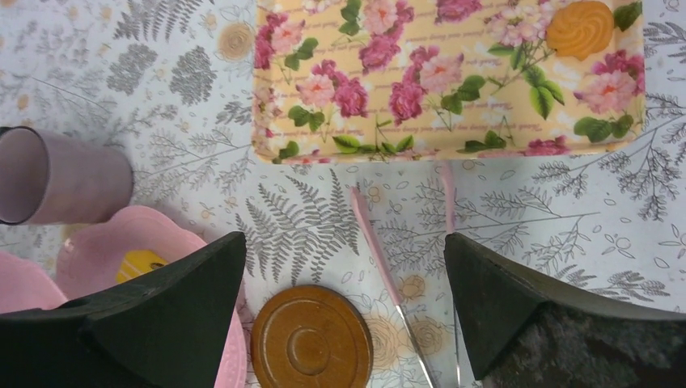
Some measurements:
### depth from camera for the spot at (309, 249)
Depth: 30.8 cm.

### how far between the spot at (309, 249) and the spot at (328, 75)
Close to 15.5 cm.

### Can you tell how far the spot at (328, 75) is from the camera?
It's 31.0 cm away.

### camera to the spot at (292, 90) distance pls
That's 32.1 cm.

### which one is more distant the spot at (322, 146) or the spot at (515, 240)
The farther one is the spot at (322, 146).

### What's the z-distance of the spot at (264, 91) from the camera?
Estimated at 32.4 cm.

